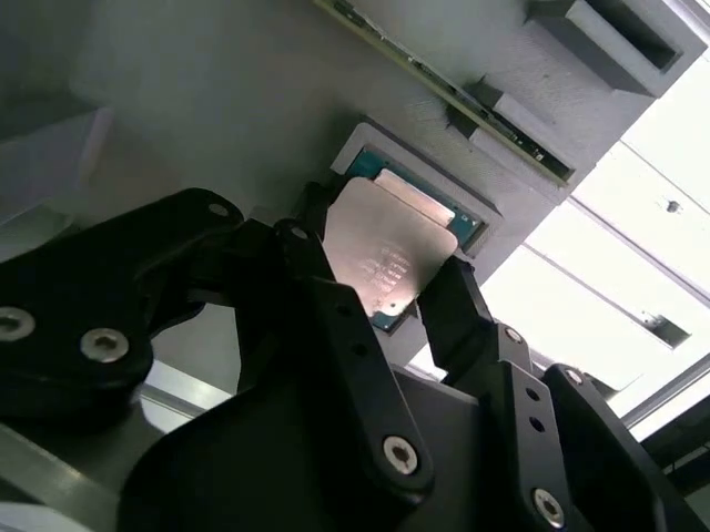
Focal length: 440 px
**Work out how far the point at [156, 31] is from the camera's viewpoint. Use a full sentence.**
The depth of the point at [156, 31] is 12.8 centimetres.

**Distance from camera: which is greater, the point at [639, 193] or the point at [282, 390]? Use a full sentence.**
Between the point at [639, 193] and the point at [282, 390], the object deeper in the scene is the point at [639, 193].

**Camera distance of the point at [406, 314]? Use a full sentence.**
Looking through the camera, the point at [406, 314] is about 15.6 centimetres away.

**the point at [616, 405] further than 30 centimetres from cam
True or false?**
False.

**Is the point at [272, 18] set back farther from the camera than the point at [183, 234]? True or false?**
True.

